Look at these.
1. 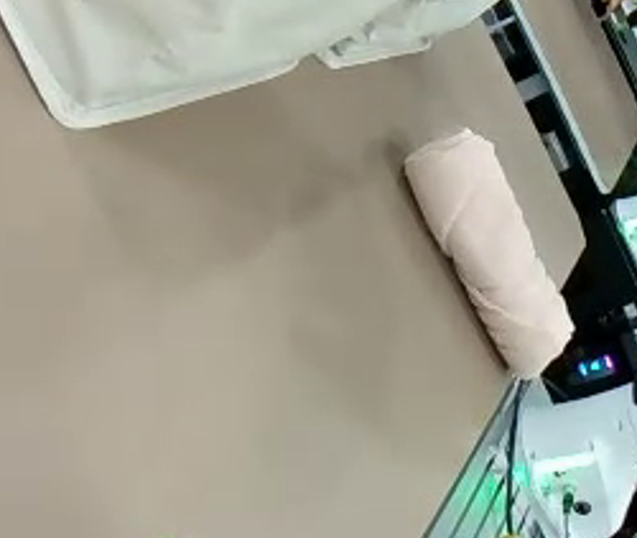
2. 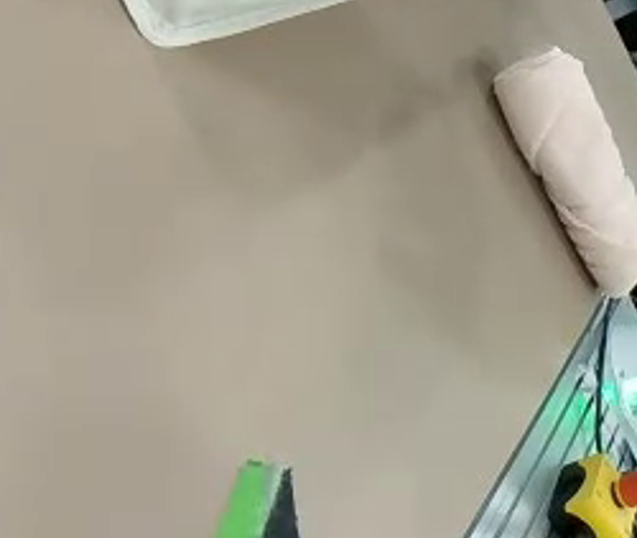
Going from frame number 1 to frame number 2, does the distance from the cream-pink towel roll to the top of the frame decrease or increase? Decrease
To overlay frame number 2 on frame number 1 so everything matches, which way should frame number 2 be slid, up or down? Down
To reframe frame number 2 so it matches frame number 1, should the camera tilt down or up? Up
